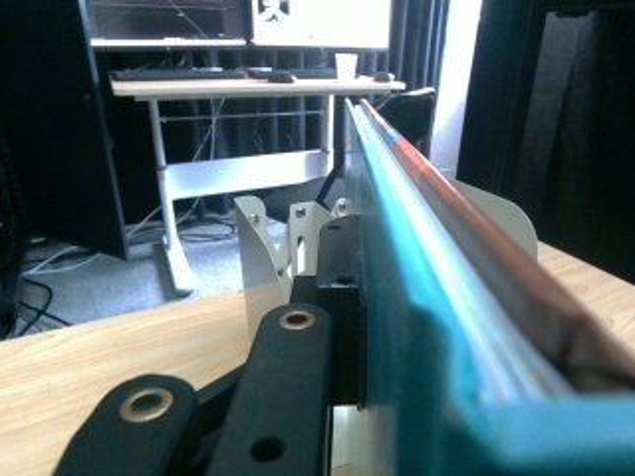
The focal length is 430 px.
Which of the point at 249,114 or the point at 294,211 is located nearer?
the point at 294,211

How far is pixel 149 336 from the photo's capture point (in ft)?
1.50

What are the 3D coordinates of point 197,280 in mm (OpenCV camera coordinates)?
(-481, 172, 1757)

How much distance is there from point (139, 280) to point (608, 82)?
6.031ft

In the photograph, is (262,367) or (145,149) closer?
(262,367)

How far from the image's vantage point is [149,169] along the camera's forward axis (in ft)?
6.30

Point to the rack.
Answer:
(260, 238)

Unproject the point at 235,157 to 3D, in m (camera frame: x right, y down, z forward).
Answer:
(-0.395, -0.388, 2.099)

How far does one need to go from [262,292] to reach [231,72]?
1.52 metres

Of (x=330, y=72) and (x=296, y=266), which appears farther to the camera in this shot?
(x=330, y=72)

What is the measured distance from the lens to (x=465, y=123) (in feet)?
5.07

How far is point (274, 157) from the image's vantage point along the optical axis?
6.602 ft

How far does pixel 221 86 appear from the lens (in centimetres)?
146.2

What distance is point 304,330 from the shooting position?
77 mm

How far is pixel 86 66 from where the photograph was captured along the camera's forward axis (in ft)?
4.57

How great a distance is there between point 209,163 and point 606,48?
1536 mm

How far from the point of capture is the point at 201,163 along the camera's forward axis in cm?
187.1

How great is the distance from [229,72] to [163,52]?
262 mm

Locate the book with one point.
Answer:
(435, 260)
